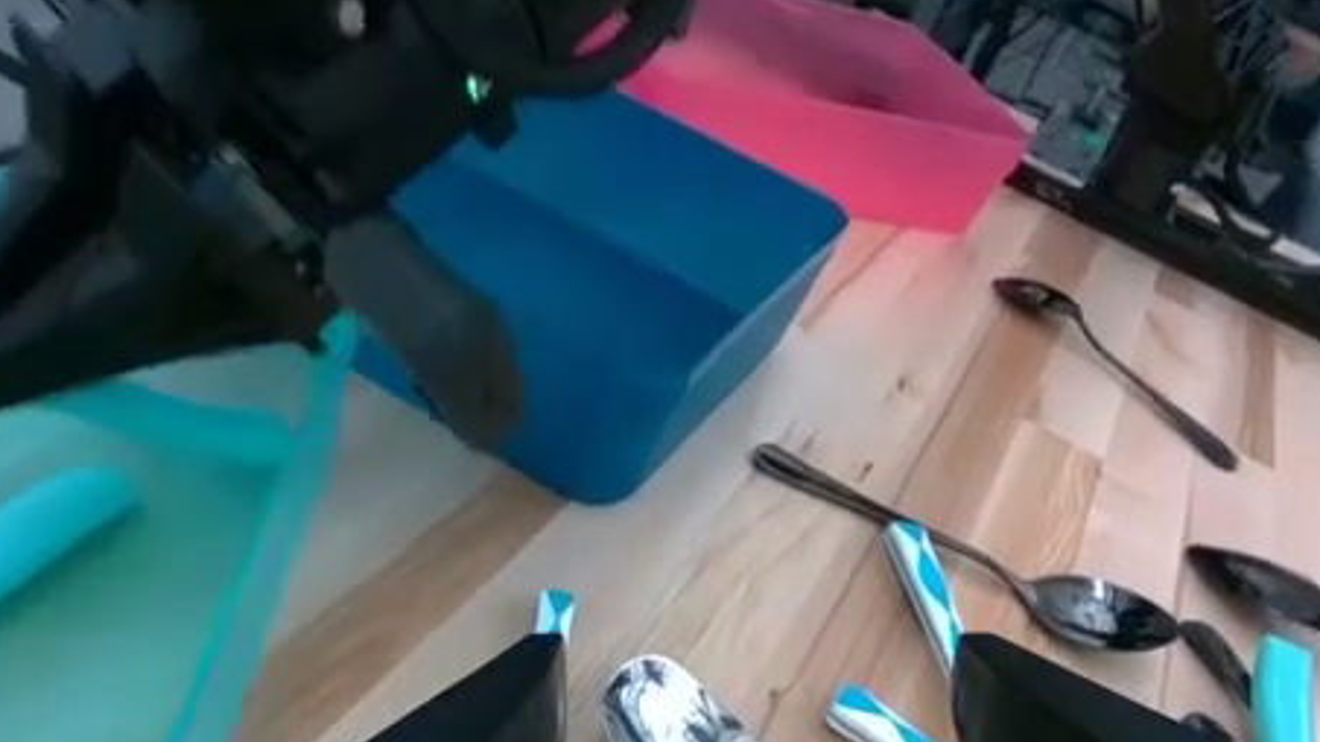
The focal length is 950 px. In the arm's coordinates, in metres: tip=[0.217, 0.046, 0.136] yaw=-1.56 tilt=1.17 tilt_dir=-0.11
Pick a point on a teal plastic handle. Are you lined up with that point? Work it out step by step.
Teal plastic handle: at (1289, 667)
Spot straight below the gripper: below the image
Error right in the image: about 0.265 m
Error up in the image: about 0.146 m
Image right, in the arm's axes = (cos(yaw), sin(yaw)) = (cos(-1.56), sin(-1.56)) = (0.011, -1.000)
Image up, in the arm's axes = (-sin(yaw), cos(yaw)) = (1.000, 0.011)
Move = error right * image right + error up * image up = 0.265 * (0.011, -1.000) + 0.146 * (1.000, 0.011) = (0.149, -0.263) m
Goal = tip + move = (0.217, 0.046) + (0.149, -0.263) = (0.366, -0.217) m
Length of the move = sqrt(0.149^2 + (-0.263)^2) = 0.302 m
Lined up (within 0.02 m)? 0.302 >= 0.02, so no
